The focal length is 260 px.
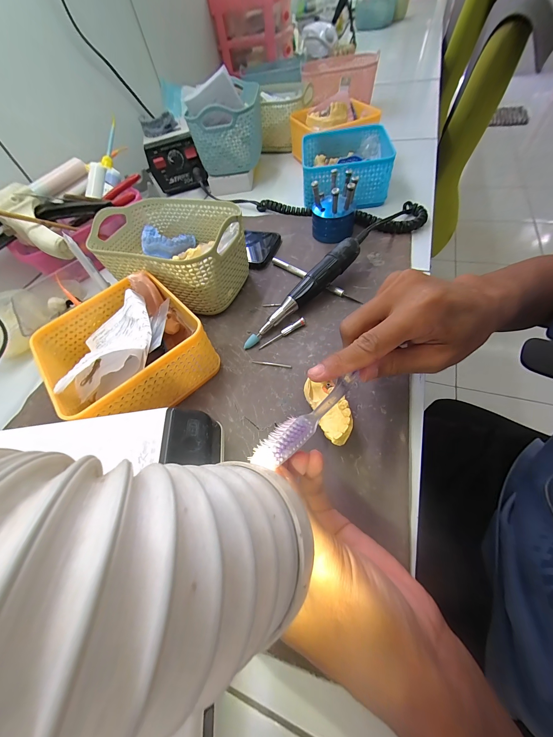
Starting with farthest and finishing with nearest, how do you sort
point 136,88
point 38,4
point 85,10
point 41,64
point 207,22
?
point 207,22
point 136,88
point 85,10
point 41,64
point 38,4

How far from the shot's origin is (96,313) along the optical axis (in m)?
0.281

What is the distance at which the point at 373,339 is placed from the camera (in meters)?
0.171

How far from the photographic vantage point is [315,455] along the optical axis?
0.160 m

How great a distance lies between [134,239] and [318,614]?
42.4cm

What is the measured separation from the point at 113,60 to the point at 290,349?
772 mm

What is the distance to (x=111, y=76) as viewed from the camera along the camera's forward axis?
0.469 m

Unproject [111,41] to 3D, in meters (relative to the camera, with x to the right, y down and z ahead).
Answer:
(-0.329, -0.653, 0.525)

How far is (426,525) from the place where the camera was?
0.391 meters

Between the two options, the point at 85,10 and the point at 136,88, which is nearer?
the point at 85,10

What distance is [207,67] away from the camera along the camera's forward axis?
2.376 ft

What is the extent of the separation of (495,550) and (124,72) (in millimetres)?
1096

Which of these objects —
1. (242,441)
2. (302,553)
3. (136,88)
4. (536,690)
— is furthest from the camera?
(136,88)

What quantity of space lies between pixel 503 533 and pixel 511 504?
1.60 inches

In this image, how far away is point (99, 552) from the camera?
0.156 ft

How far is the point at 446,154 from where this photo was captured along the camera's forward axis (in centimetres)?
74.6

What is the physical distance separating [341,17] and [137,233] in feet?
5.147

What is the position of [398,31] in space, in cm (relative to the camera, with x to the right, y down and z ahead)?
(54.2, -150.4, 117.4)

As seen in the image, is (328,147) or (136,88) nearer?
(328,147)

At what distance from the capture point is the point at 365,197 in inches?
15.88

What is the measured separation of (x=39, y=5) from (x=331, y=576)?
2.497ft

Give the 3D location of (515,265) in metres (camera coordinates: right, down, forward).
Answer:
(0.269, -0.116, 0.296)
